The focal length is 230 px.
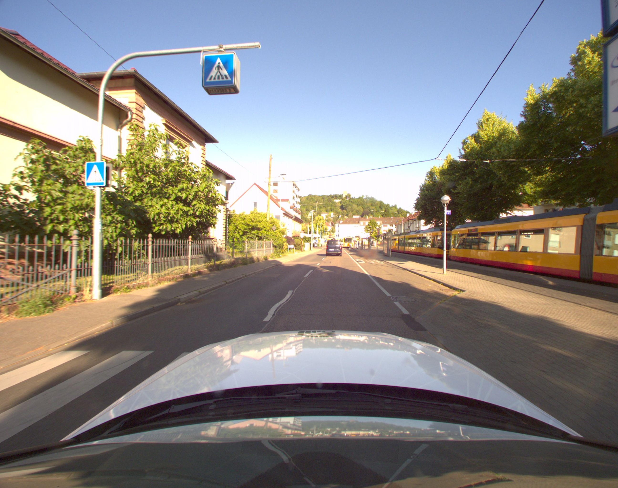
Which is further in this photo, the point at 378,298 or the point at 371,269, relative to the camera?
the point at 371,269

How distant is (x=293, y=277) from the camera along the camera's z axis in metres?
10.8

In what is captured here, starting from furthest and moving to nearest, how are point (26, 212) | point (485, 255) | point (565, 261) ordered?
point (485, 255)
point (565, 261)
point (26, 212)

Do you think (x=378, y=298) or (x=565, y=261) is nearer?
(x=378, y=298)

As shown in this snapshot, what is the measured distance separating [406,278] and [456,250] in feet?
42.0

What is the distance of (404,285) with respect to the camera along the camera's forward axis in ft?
28.1

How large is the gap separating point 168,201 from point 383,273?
10.2 metres

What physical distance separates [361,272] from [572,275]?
9040mm

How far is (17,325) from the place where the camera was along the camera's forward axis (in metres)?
4.23

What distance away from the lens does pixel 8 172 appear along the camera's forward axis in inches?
280

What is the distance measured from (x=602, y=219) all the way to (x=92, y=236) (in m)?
17.5

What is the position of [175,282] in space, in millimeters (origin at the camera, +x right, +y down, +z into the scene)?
(-5139, 1453, 8647)

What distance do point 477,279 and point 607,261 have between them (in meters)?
4.44

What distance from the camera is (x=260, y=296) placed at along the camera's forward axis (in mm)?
6996

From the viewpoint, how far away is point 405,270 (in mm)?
13690

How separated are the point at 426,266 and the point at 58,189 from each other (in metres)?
17.5

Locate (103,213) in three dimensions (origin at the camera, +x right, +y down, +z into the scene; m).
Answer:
(-6.93, -0.96, 7.64)

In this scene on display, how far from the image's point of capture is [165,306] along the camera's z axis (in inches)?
235

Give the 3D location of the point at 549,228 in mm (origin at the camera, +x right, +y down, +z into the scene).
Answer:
(11626, -697, 11375)

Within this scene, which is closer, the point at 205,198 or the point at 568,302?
the point at 568,302

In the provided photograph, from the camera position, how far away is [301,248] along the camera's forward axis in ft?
130

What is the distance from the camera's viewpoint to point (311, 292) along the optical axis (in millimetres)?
7385

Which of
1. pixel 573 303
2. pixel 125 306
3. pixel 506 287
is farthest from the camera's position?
pixel 506 287
